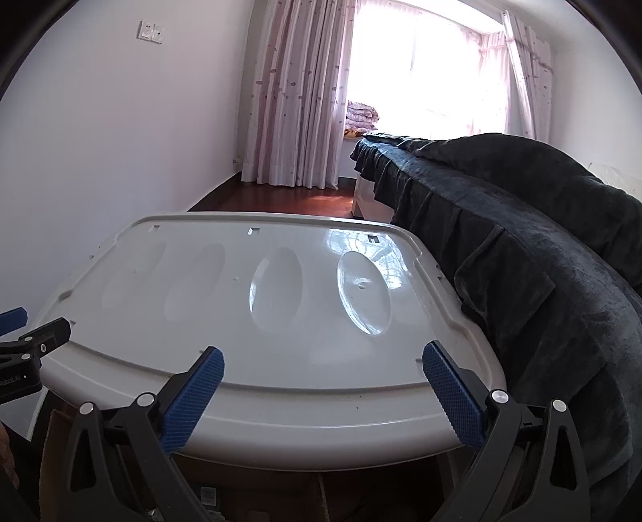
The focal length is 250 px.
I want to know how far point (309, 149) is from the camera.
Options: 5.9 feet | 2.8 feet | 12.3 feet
5.9 feet
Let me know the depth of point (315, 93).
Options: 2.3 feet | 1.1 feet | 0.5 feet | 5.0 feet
5.0 feet
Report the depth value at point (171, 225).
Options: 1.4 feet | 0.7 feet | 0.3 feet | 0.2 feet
1.4 feet
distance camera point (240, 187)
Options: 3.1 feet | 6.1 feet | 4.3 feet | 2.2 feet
6.1 feet
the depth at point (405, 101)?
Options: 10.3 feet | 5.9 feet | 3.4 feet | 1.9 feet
5.9 feet
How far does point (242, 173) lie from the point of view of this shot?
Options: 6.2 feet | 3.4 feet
6.2 feet
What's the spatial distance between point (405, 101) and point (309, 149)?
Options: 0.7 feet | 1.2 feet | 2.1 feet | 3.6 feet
3.6 feet
